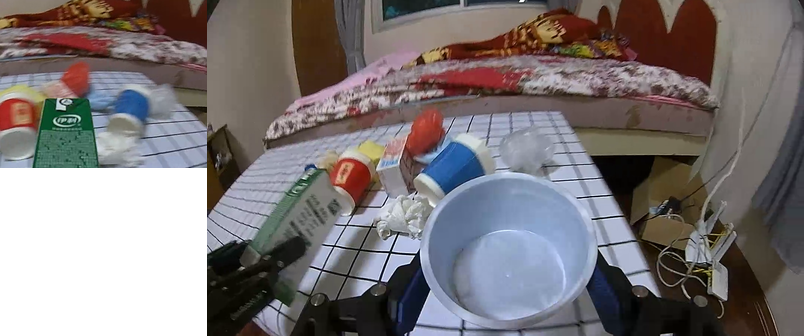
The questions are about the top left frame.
**Tell me the distance between the green carton at pixel (x=65, y=164) and the tipped red cup at pixel (x=15, y=127). Measure in centimeters.**
Best guess: 13.7 cm.

**Where along the depth axis is the tipped red cup at pixel (x=15, y=127), counting from the camera? Measure in centimeters.**
Approximately 20.0 cm.

**I want the depth gap: how far behind the green carton at pixel (x=65, y=164) is the spot at (x=114, y=22)? Measure in centimeters.**
The spot at (x=114, y=22) is 133.9 cm farther back.

**Estimate the distance between the camera and the spot at (x=117, y=5). Measure in centimeters.**
143.7 cm.

**quick q: the spot at (x=25, y=30) under 51 cm from the cam? Reply YES or NO.**
NO

**Order the spot at (x=152, y=102) and the spot at (x=77, y=156) by distance to the camera: which is closest?**
The spot at (x=77, y=156) is the nearer one.

**checking depth order, the spot at (x=149, y=70) or the spot at (x=40, y=156) nearer the camera?**
The spot at (x=40, y=156) is closer to the camera.

